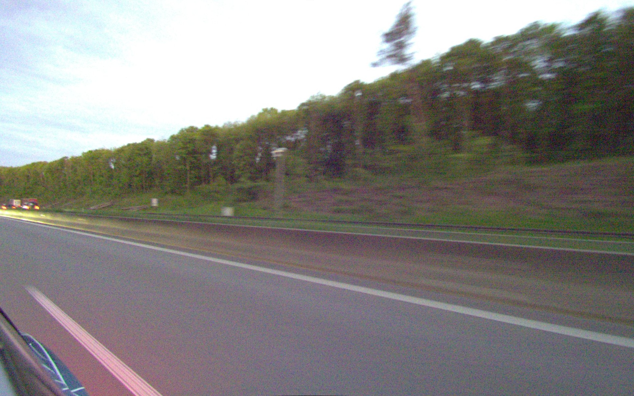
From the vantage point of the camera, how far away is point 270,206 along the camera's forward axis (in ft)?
148

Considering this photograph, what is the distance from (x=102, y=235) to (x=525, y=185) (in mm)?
30833

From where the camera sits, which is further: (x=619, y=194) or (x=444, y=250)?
(x=619, y=194)

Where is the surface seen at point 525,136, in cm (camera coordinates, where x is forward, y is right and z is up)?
(5052, 3266, 897)

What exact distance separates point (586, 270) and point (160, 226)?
12.2 m

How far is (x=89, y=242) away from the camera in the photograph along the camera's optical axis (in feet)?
42.7

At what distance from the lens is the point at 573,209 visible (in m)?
23.6

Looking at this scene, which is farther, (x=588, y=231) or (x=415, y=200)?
(x=415, y=200)

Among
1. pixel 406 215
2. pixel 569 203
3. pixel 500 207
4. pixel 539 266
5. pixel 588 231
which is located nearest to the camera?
pixel 539 266

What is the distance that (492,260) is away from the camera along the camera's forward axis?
16.1ft

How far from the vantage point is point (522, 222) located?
23358 millimetres

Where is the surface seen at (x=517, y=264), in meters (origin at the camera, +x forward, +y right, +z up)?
(4.74, 2.96, -0.95)

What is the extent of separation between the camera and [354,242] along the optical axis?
6582mm

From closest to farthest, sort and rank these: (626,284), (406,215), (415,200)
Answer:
1. (626,284)
2. (406,215)
3. (415,200)

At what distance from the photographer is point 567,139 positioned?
178 feet

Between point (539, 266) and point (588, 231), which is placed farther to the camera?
point (588, 231)

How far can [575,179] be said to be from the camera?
2631 cm

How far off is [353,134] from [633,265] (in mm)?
71188

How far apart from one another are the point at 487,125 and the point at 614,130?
18.1 metres

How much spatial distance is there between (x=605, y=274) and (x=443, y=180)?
3173 centimetres

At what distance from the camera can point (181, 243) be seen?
10937 millimetres

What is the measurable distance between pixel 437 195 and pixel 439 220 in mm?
4944

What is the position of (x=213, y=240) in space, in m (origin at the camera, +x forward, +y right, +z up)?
(9.90, -2.97, -1.27)
